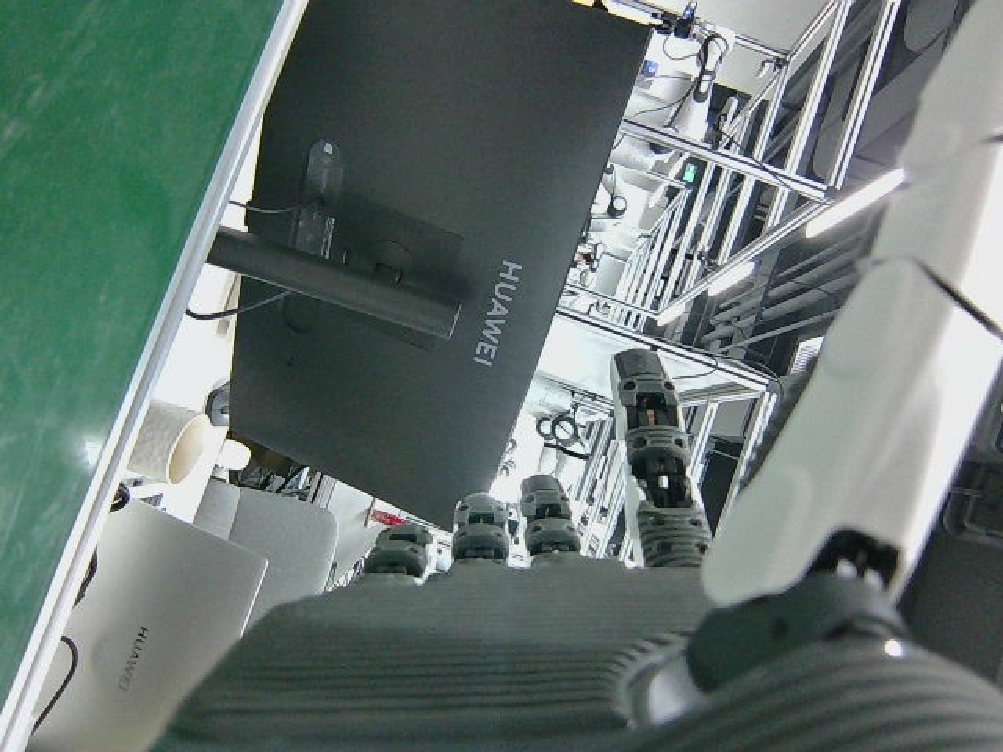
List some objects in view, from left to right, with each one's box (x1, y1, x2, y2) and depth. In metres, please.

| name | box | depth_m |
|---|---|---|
| silver Huawei laptop | [28, 501, 266, 752] | 0.789 |
| white paper cup | [127, 400, 212, 484] | 0.754 |
| gray office chair | [194, 478, 337, 625] | 1.692 |
| black Huawei monitor | [232, 0, 649, 526] | 0.633 |

